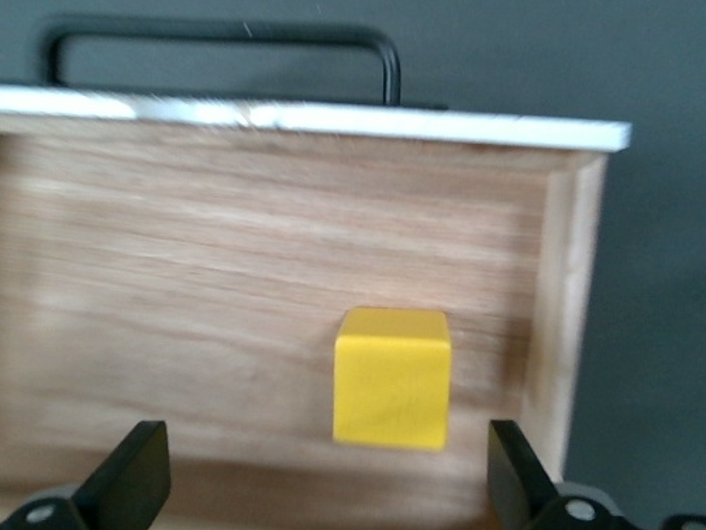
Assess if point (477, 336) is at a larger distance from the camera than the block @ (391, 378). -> yes
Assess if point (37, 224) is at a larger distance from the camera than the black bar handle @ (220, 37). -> yes
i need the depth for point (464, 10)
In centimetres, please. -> 33.8 cm
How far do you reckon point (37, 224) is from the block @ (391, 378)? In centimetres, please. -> 20.3 cm
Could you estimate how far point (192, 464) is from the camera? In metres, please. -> 0.307 m
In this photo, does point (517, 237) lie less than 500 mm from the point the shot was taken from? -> yes
